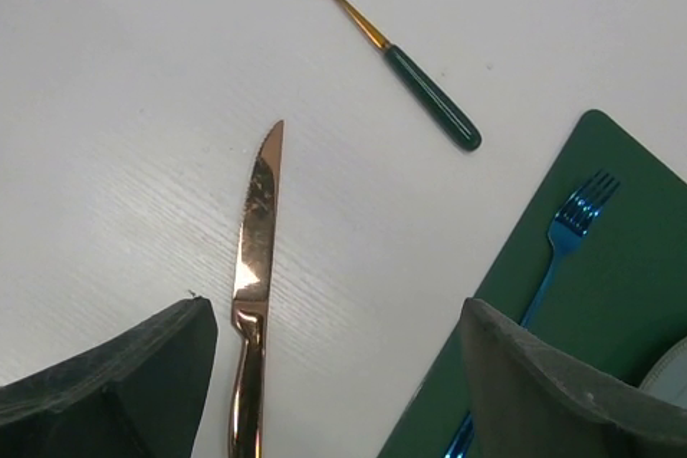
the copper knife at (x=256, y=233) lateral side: Left.
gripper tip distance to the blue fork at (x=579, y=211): 25.7 cm.
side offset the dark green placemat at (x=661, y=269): 21.2 cm to the right.
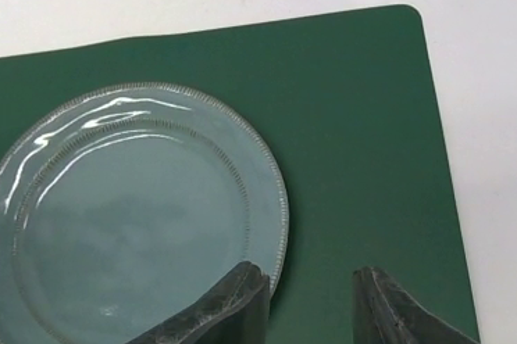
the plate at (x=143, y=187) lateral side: Left.
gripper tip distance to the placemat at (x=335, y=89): 28.1 cm.
